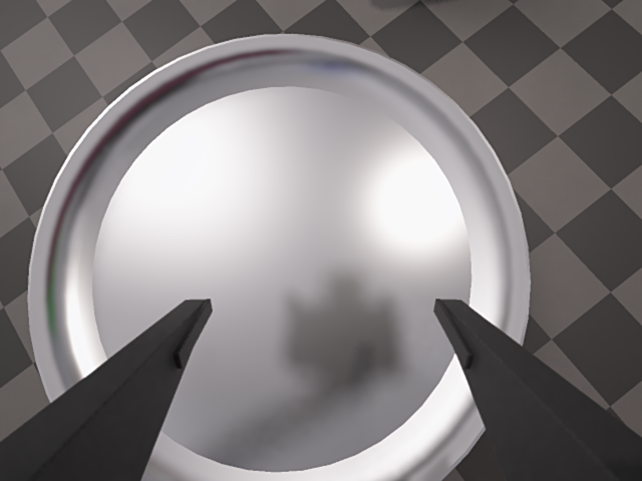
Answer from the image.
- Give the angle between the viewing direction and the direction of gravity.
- about 10°
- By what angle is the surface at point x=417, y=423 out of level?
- about 28°
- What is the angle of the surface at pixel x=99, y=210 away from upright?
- about 63°
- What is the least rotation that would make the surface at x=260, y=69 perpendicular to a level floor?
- about 53°
